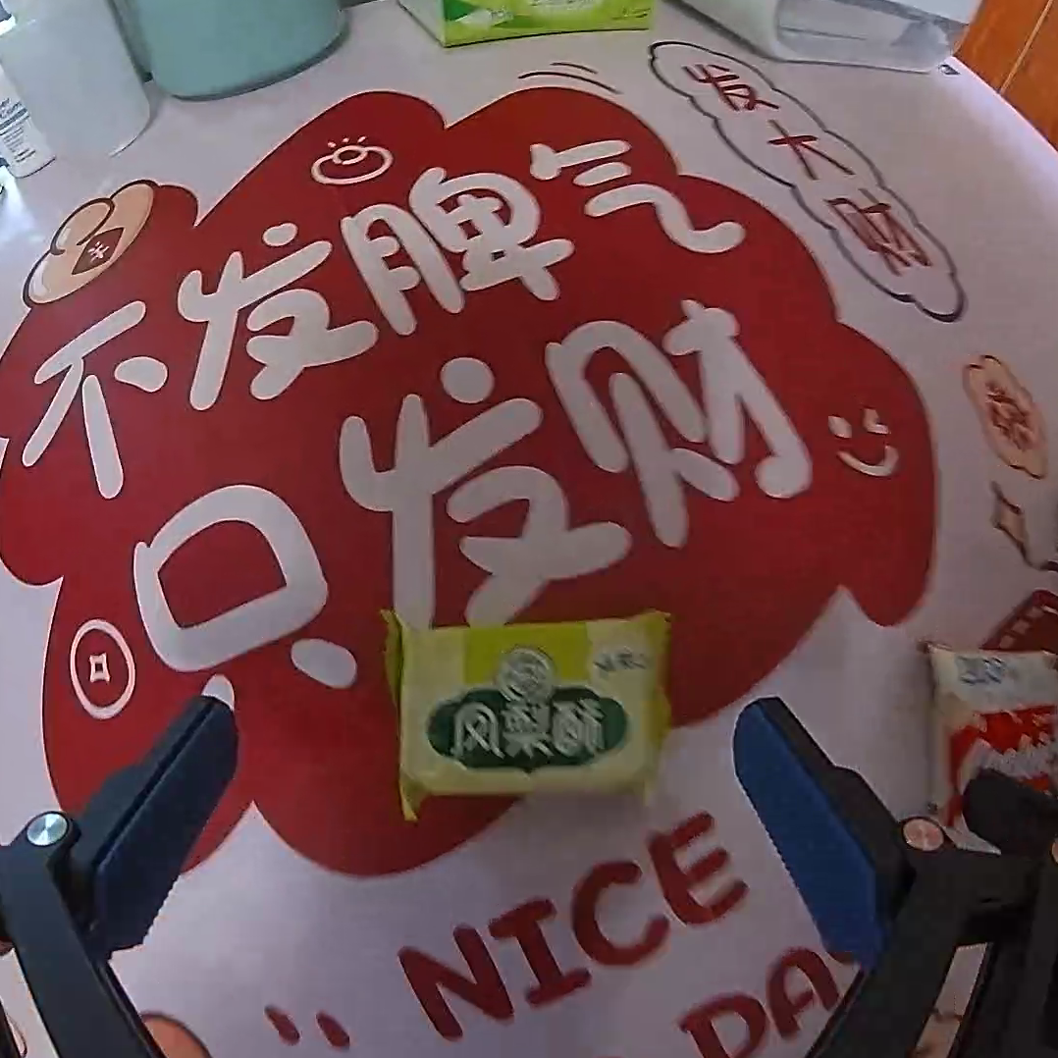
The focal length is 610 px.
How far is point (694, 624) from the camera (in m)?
0.15
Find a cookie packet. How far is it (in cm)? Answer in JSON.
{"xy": [534, 708], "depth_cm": 13.1}
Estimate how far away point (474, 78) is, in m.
0.23
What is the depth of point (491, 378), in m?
0.18
